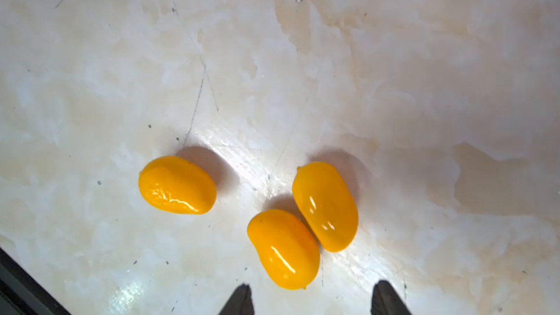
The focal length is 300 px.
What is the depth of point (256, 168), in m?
0.157
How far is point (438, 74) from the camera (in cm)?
13.5
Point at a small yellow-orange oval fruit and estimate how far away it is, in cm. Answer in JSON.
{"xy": [175, 186], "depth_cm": 14.2}
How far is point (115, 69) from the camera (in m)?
0.166
